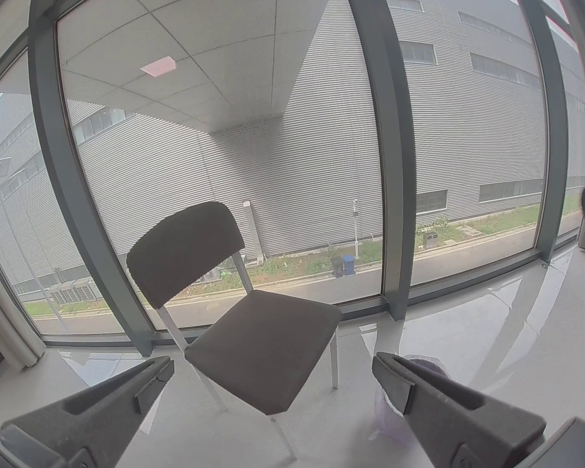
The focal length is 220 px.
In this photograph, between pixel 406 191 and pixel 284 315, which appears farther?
pixel 406 191

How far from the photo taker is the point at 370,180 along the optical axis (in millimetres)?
953

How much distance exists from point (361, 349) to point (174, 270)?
0.884 meters

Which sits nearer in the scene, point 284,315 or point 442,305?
point 284,315

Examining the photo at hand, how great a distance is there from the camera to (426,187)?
0.989 m

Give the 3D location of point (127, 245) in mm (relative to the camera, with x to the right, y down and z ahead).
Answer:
(-846, 46, 938)

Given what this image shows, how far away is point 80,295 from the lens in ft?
3.177

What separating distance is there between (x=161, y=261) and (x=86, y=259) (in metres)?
0.670

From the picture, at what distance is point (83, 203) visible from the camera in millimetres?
758

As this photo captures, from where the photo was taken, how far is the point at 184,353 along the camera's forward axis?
545mm

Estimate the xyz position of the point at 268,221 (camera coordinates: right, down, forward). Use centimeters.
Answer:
(-10.7, -5.6, 98.2)

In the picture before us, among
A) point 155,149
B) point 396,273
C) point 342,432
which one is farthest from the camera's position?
point 396,273

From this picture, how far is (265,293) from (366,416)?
24.07 inches

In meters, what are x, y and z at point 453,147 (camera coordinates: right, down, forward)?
(0.799, -0.432, 0.928)

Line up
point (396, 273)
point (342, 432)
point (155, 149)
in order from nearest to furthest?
point (342, 432) → point (155, 149) → point (396, 273)

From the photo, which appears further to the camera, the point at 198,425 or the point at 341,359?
the point at 341,359

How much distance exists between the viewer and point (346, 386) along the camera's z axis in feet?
2.551

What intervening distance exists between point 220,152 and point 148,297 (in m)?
0.628

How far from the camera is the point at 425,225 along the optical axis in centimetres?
106.0

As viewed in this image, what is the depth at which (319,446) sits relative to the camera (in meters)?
0.558

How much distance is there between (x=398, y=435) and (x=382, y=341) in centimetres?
50.8

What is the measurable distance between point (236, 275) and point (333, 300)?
0.546 metres

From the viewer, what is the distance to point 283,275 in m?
1.088
